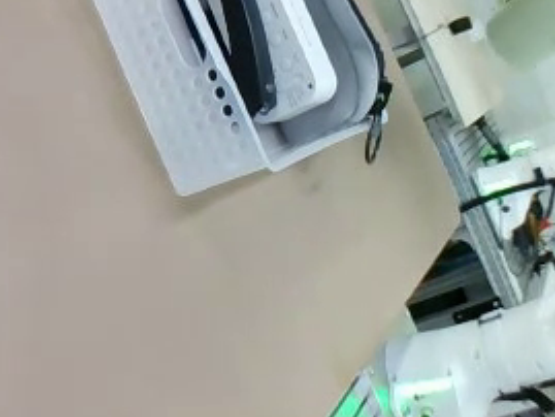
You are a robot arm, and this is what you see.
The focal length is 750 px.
Need depth of the basket located at x=151, y=54 from the camera. (Unit: m) Number only.
0.469
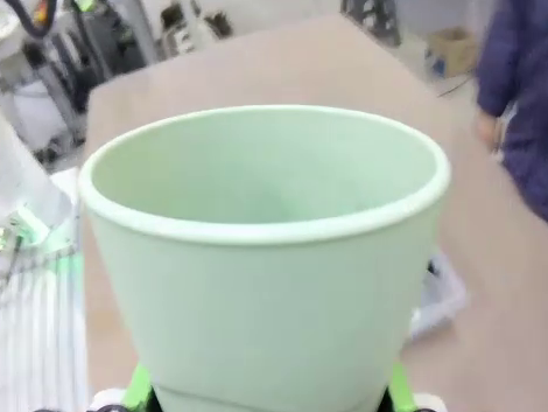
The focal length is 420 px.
Need depth of the cup located at x=261, y=287 from the camera. (Unit: m) Number only.
0.063
